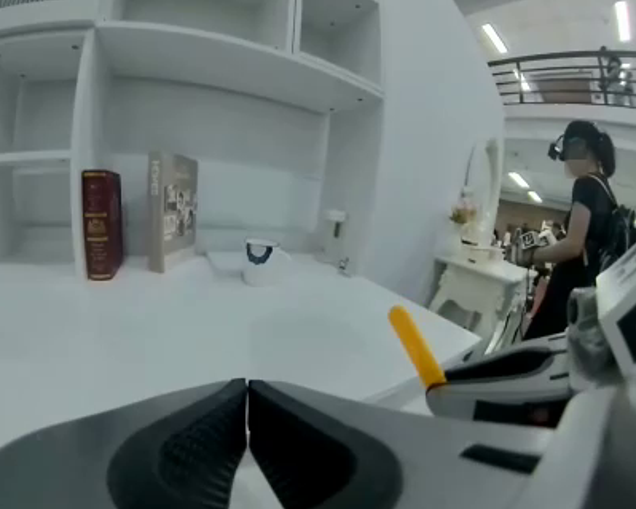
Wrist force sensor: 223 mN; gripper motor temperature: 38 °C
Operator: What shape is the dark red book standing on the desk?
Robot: It is an upright rectangular block.
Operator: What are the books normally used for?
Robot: They are normally used for reading.
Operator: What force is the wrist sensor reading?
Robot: 223 mN
Operator: Which is closer to the camera if you compare the spot at column 376, row 292 and the spot at column 125, row 369? Tell me briefly.
Robot: Looks like the spot at column 125, row 369.
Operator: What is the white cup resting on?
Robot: The white cup is on the white desk.
Operator: Say which is more distant from the camera: the spot at column 259, row 281 or the yellow handle seen at column 415, row 345. Answer in a sentence.
Robot: The spot at column 259, row 281, it's more distant.
